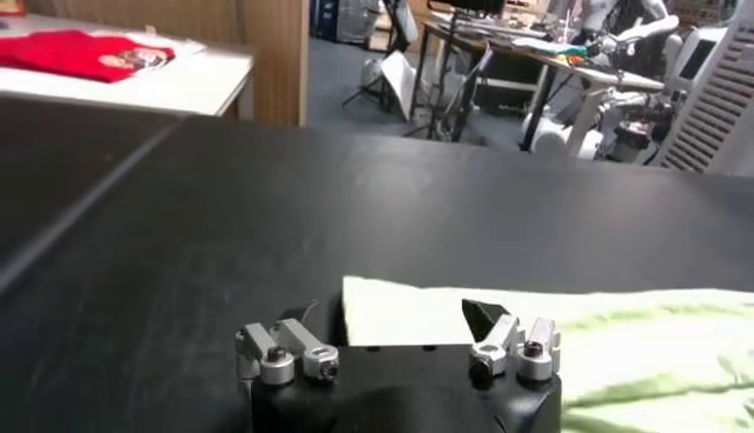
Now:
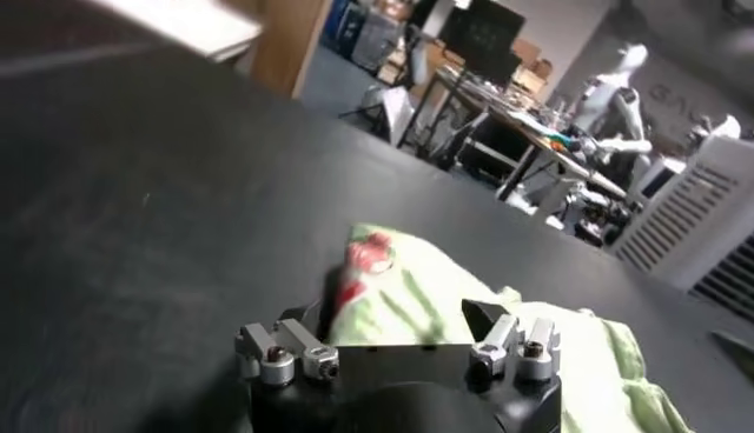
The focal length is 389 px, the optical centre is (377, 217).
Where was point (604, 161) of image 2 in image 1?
[630, 53]
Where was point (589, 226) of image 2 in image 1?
[631, 126]
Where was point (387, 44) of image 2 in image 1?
[368, 12]
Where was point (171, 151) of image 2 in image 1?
[227, 230]
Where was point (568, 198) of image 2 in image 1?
[601, 107]
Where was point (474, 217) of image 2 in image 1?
[512, 182]
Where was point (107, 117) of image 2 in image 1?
[165, 219]
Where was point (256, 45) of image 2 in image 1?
[251, 74]
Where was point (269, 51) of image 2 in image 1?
[265, 73]
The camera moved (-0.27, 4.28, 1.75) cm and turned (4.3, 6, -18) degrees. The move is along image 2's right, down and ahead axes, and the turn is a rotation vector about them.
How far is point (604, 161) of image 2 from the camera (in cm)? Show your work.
Match in image 1: (630, 53)
Lens distortion: small
With the camera's turn undone = (630, 53) rotated by (-4.3, -6, 18) degrees = (602, 167)
Disparity in y = 167 − 161 = 6 px, too small to triangulate
Depth by eye ≈ 264.5 cm
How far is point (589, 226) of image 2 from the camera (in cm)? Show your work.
Match in image 1: (631, 126)
Lens distortion: small
With the camera's turn undone = (631, 126) rotated by (-4.3, -6, 18) degrees = (585, 231)
Disparity in y = 231 − 226 = 5 px, too small to triangulate
Depth by eye ≈ 310.7 cm
